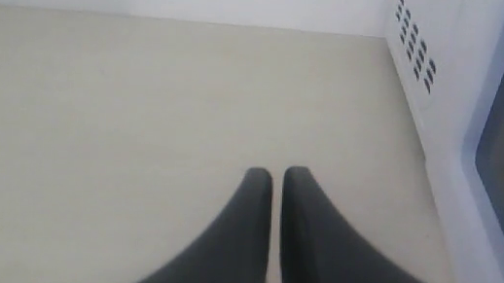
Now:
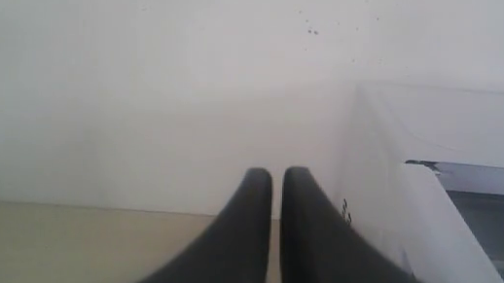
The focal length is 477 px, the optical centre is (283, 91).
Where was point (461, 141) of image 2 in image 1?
out of view
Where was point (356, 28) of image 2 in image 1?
out of view
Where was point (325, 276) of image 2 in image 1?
on the gripper
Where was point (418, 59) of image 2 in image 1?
out of view
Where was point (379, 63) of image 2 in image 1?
out of view
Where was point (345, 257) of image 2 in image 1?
on the gripper
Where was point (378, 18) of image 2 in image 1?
out of view
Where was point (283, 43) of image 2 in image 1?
out of view
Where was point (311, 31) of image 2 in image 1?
out of view
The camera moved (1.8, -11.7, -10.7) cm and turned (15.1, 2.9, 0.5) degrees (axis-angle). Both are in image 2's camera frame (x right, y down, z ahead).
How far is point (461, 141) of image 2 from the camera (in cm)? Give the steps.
In image 1: out of view, so can't triangulate
Estimated depth: about 49.2 cm
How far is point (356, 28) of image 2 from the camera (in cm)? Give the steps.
In image 1: out of view, so can't triangulate
Estimated depth: about 68.5 cm
